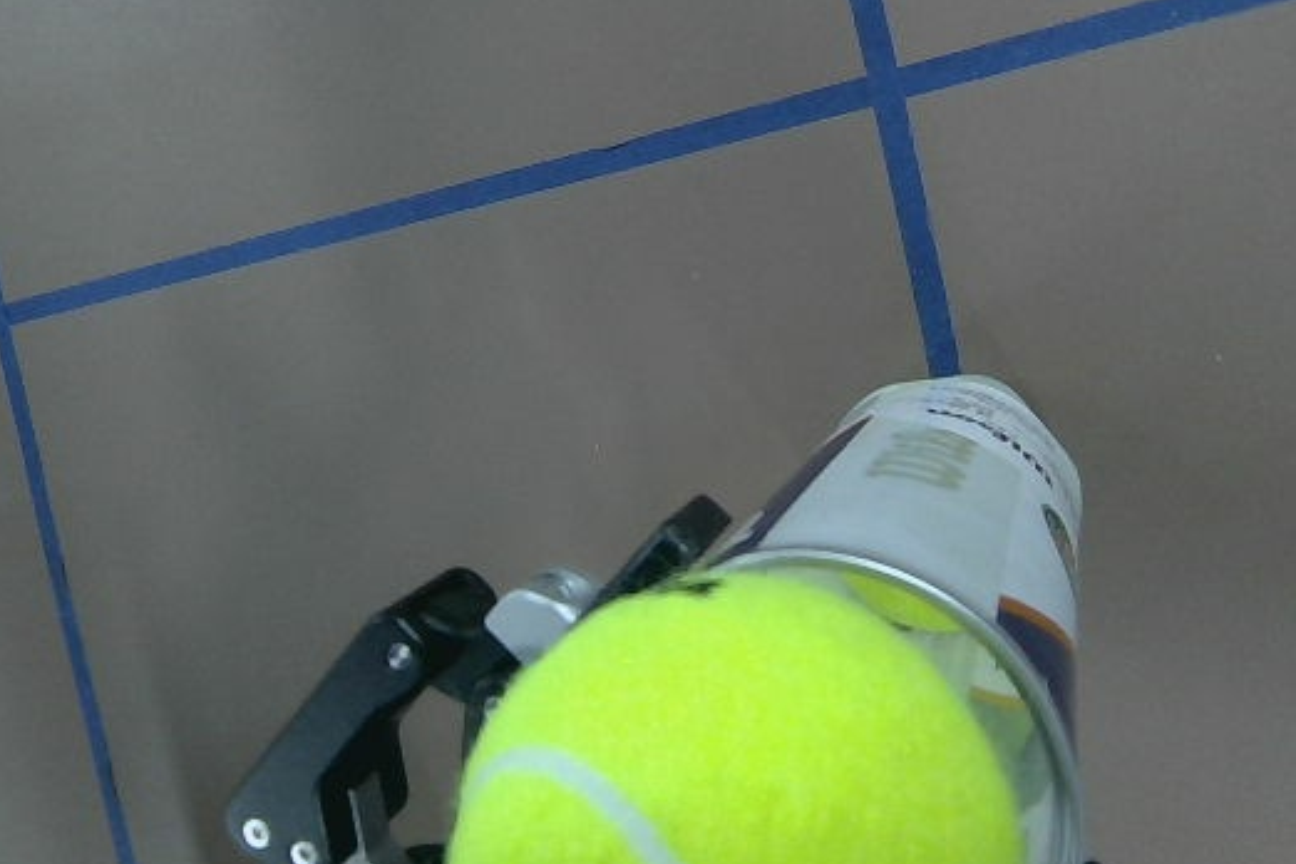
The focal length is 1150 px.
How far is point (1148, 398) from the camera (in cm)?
34.6
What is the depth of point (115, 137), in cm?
47.5
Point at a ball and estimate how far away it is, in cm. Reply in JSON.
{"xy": [736, 738], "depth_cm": 11.5}
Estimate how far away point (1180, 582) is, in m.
0.348
